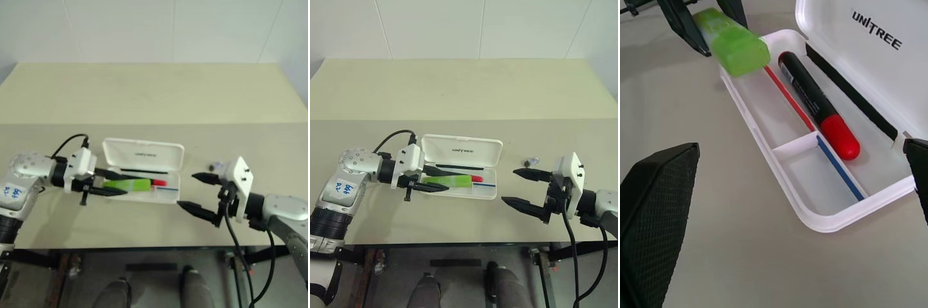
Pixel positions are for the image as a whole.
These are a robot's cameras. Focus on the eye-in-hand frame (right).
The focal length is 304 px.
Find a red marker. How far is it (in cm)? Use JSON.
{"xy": [818, 104], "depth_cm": 23.5}
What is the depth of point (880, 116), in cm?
22.3
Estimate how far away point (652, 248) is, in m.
0.07
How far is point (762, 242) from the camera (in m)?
0.19
